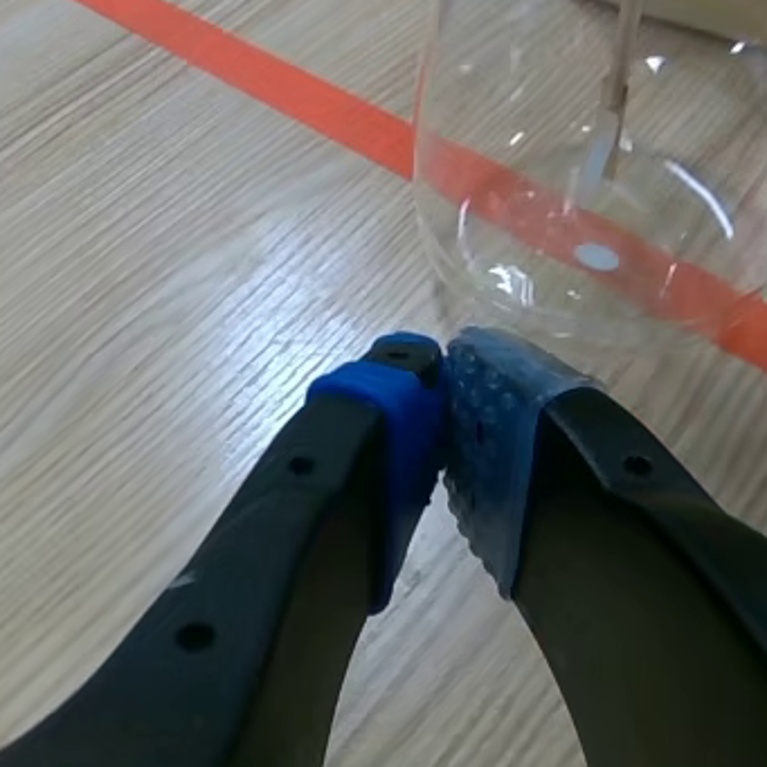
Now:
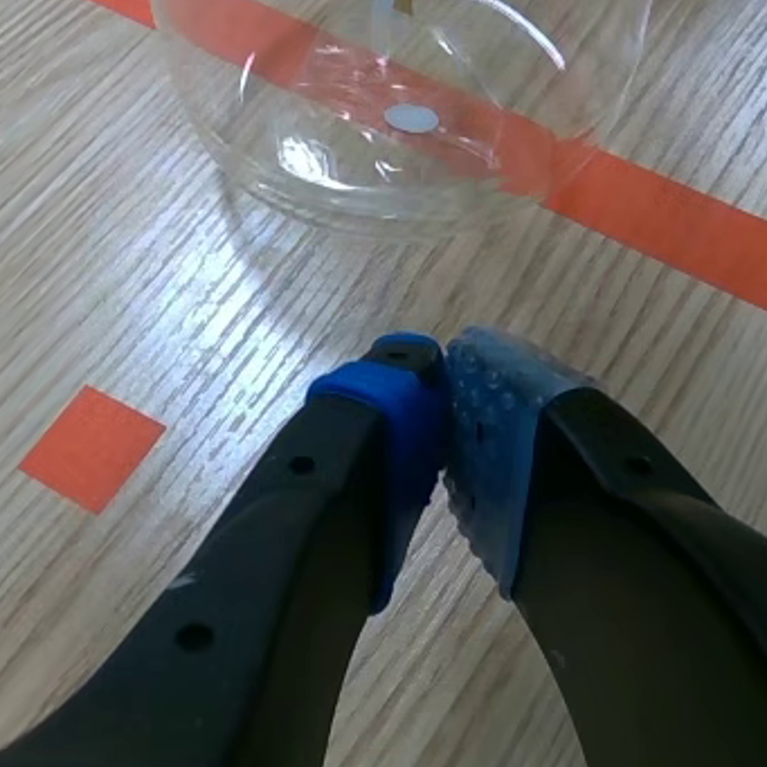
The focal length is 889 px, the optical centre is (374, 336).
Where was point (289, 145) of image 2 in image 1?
[496, 269]
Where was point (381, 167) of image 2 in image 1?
[571, 296]
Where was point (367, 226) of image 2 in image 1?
[561, 344]
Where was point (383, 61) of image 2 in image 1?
[572, 206]
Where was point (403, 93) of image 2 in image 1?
[589, 234]
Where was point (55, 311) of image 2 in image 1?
[302, 391]
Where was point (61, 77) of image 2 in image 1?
[302, 197]
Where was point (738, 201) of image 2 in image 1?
out of view
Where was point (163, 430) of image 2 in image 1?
hidden
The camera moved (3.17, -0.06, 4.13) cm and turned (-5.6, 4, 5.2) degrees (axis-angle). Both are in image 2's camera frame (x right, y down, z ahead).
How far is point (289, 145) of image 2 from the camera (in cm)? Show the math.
In image 1: (496, 269)
Lens distortion: small
Corrected for the turn = (496, 269) rotated by (5.6, -4, -5.2) degrees = (424, 173)
Disparity in x = 424 - 289 = 135 px
Pixels from centre = 424 - 374 = 50 px
Depth = (focal length × move right - pixels from centre × move ahead) / disparity = (889 × 3.17 - 50 × 4.13) / 135 = (2818.13 - 206.5) / 135 = 2611.63 / 135 = 19.3 cm
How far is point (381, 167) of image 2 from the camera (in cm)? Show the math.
In image 1: (571, 296)
Lens distortion: small
Corrected for the turn = (571, 296) rotated by (5.6, -4, -5.2) degrees = (500, 195)
Disparity in x = 500 - 381 = 119 px
Pixels from centre = 500 - 374 = 126 px
Depth = (focal length × move right - pixels from centre × move ahead) / disparity = (889 × 3.17 - 126 × 4.13) / 119 = (2818.13 - 520.38) / 119 = 2297.75 / 119 = 19.3 cm
